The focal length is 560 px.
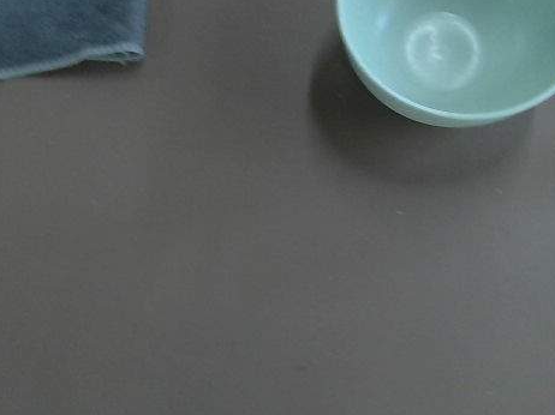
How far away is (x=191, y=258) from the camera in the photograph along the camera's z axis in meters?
0.321

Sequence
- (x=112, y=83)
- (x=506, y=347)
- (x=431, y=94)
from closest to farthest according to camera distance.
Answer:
1. (x=506, y=347)
2. (x=431, y=94)
3. (x=112, y=83)

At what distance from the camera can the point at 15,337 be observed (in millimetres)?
317

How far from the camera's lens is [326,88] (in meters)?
0.340

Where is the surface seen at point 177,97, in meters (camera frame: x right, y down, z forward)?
(-0.062, -0.068, 0.344)

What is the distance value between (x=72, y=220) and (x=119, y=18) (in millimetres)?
126

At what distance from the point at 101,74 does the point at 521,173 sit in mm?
263

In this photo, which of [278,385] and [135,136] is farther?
[135,136]

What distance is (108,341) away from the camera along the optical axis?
314 mm

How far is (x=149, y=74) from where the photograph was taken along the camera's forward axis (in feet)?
1.144

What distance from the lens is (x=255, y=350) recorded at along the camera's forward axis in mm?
308

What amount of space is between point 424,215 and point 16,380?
0.807ft

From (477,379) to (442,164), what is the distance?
0.122m

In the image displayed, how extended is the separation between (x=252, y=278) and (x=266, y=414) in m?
0.073

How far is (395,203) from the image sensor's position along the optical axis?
12.66 inches

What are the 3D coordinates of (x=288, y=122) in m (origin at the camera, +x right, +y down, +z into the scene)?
(0.007, -0.051, 0.336)

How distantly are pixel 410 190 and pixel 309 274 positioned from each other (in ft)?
0.253

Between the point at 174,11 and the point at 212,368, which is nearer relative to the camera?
the point at 212,368

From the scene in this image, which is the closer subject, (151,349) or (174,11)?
(151,349)

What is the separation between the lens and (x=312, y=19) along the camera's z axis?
351 mm

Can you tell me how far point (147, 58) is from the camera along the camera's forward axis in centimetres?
35.1

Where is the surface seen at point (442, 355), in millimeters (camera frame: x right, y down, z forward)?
(90, 81, 301)

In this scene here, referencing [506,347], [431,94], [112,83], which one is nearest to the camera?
[506,347]
